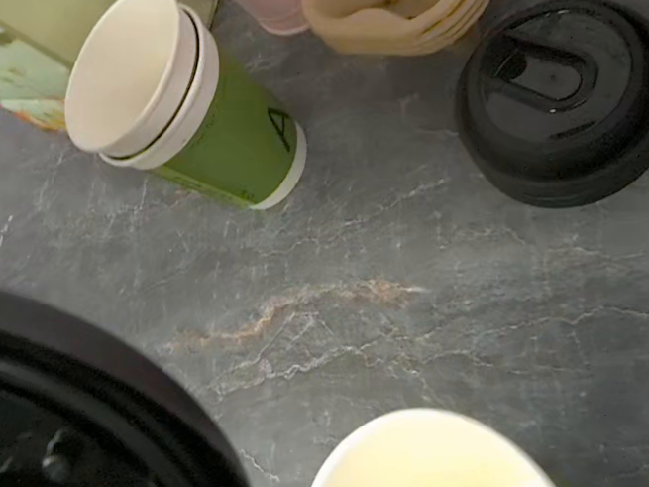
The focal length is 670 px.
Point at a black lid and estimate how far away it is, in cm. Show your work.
Position in the image: (569, 76)
Endpoints: (526, 11), (611, 193)
Apparent span = √((611 − 526)² + (193 − 11)²) = 201 px
True span ≈ 8.5 cm
Depth = focal length × true span ÷ apparent span = 670 × 8.5 ÷ 201 = 28.3 cm
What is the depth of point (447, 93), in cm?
36.0
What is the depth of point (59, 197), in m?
0.588
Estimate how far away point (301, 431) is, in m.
0.352
